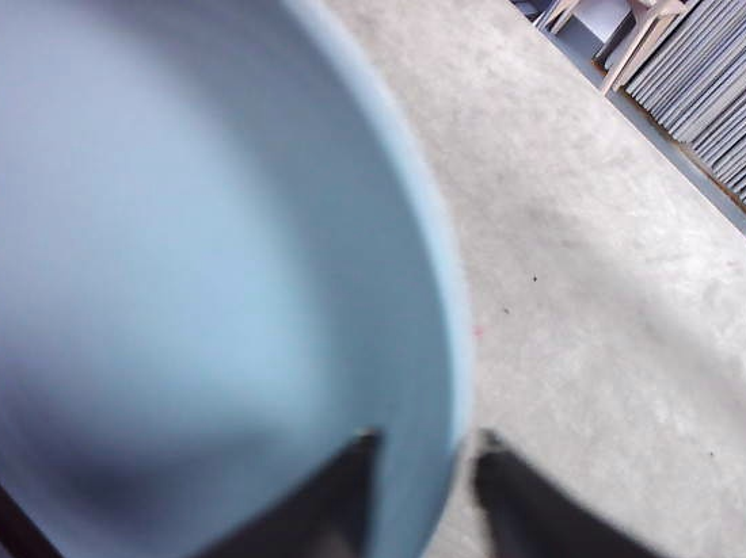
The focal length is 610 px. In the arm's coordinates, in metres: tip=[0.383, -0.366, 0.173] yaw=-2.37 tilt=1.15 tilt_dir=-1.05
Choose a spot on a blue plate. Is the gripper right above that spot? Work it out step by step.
Blue plate: at (223, 287)
Going straight down, the gripper lands at: (411, 493)
Gap right in the image ~ -0.046 m
Gap up in the image ~ 0.063 m
Image right, in the arm's axes = (cos(yaw), sin(yaw)) = (cos(-2.37), sin(-2.37)) = (-0.717, -0.697)
Image up, in the arm's axes = (-sin(yaw), cos(yaw)) = (0.697, -0.717)
Move = gap right * image right + gap up * image up = -0.046 * (-0.717, -0.697) + 0.063 * (0.697, -0.717) = (0.077, -0.013) m
Target = tip + move = (0.383, -0.366) + (0.077, -0.013) = (0.460, -0.379) m
Length of the move = sqrt(0.077**2 + (-0.013)**2) = 0.078 m
Lined up (within 0.02 m)? 0.078 >= 0.02, so no
